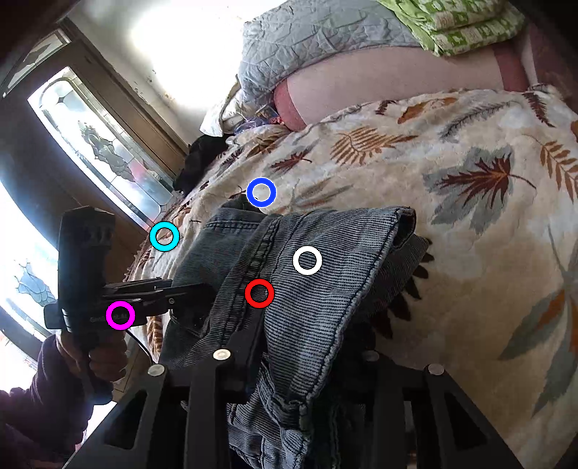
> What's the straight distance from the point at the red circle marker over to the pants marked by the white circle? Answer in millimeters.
46
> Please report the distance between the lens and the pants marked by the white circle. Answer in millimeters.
116
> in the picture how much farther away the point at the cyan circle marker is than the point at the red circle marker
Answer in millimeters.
490
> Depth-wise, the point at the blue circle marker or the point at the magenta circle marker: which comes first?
point at the magenta circle marker
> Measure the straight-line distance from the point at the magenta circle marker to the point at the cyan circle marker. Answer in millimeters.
602
